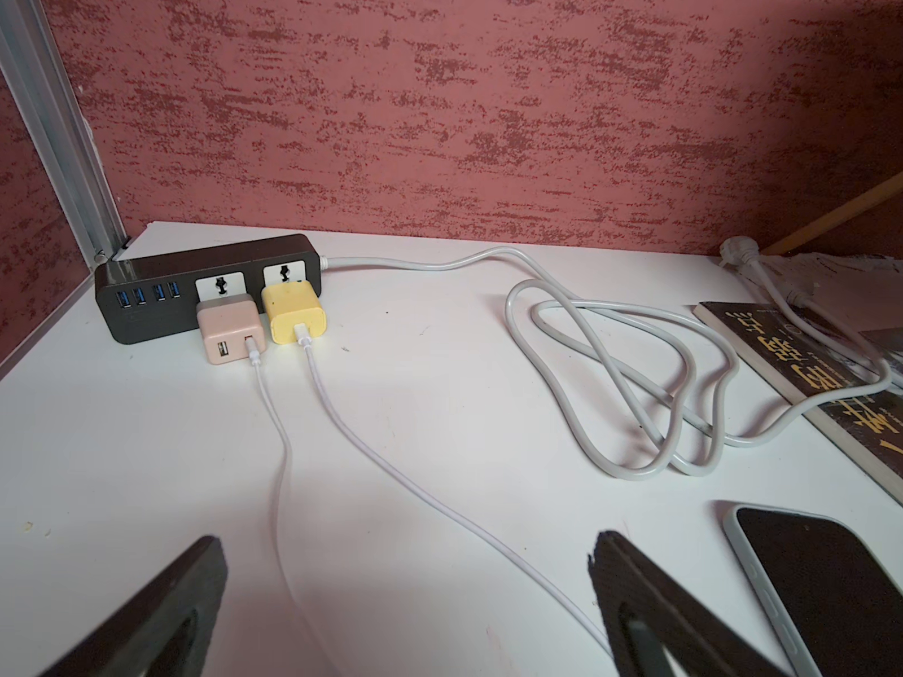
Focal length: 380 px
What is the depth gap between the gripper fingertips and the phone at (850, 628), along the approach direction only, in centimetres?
Roughly 4.1cm.

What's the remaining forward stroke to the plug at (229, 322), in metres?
Roughly 0.186m.

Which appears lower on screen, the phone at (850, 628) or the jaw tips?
The phone at (850, 628).

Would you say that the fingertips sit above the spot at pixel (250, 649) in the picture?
Yes.

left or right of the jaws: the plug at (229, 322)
Left.

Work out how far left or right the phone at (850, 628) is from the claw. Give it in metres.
0.213m right.

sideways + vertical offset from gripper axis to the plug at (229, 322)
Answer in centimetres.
12.9cm left, 2.8cm down.

